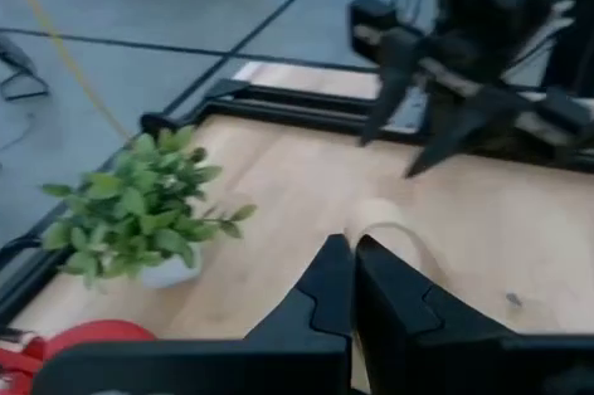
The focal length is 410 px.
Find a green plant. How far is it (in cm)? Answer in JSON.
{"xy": [130, 227], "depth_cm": 32.7}
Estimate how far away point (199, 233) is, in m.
0.348
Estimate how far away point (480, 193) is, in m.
0.487
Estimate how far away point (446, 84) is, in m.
0.287
